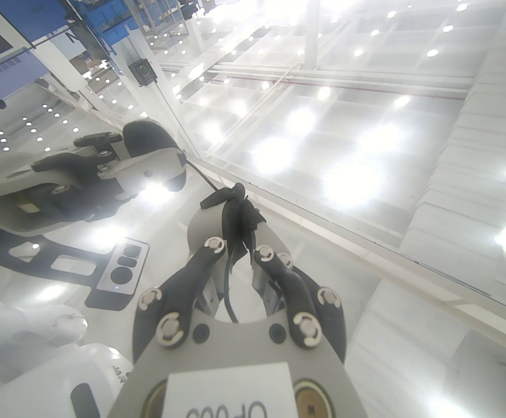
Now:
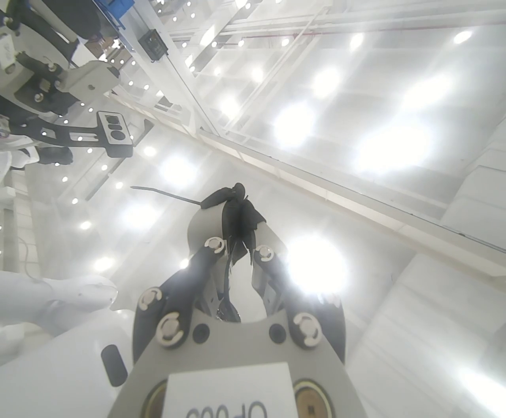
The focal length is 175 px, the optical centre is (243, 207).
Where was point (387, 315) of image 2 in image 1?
[358, 341]
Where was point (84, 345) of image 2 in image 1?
[52, 385]
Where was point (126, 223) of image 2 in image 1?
[90, 244]
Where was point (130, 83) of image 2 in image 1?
[114, 101]
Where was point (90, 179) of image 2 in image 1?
hidden
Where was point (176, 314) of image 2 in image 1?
on the gripper
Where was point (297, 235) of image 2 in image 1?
hidden
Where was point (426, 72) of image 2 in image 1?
[378, 124]
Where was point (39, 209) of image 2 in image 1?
out of view
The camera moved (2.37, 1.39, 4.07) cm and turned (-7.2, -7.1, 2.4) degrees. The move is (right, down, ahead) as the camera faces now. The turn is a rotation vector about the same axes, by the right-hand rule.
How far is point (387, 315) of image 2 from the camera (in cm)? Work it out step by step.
In image 1: (358, 341)
Lens distortion: small
With the camera's turn undone = (358, 341) rotated by (7.2, 7.1, -2.4) degrees = (385, 314)
Disparity in x = 385 - 387 = -2 px, too small to triangulate
Depth by eye ≈ 201.3 cm
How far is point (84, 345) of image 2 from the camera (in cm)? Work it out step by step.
In image 1: (52, 385)
Lens distortion: small
With the camera's turn undone = (52, 385) rotated by (7.2, 7.1, -2.4) degrees = (115, 336)
Disparity in x = 115 - 84 = 31 px
Pixels from centre = 115 - 243 = -128 px
Depth = (focal length * move right - pixels from centre * move ahead) / disparity = (175 * 2.37 - (-128) * 4.07) / 31 = (414.75 - (-520.96)) / 31 = 935.71 / 31 = 30.2 cm
